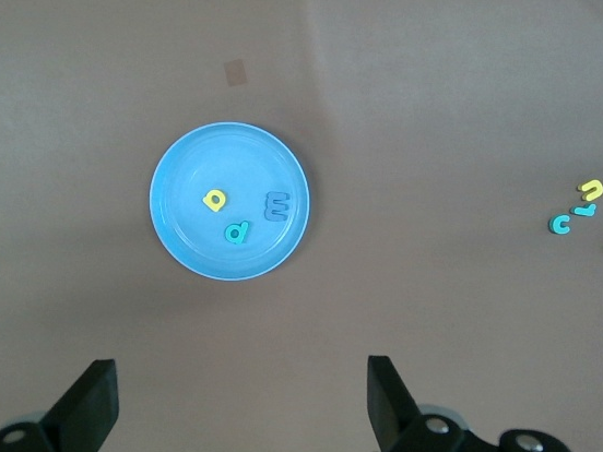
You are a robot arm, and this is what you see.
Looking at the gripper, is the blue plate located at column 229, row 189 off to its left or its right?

Left.

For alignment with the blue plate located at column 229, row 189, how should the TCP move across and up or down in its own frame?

Left: 1.7 inches, up: 2.0 inches.

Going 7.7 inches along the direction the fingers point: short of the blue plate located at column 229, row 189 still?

Yep.

